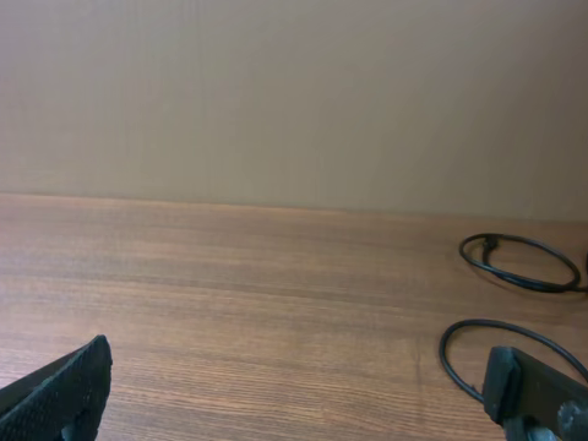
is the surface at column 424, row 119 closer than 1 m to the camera yes
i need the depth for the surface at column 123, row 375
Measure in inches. Somewhere near 13.1 in.
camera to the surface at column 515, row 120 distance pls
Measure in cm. Estimated at 54.6 cm.
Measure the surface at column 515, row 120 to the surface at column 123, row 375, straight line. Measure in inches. roughly 22.4 in
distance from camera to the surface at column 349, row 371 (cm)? About 33.6 cm.
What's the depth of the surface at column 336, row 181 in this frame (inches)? 24.4 in or so.
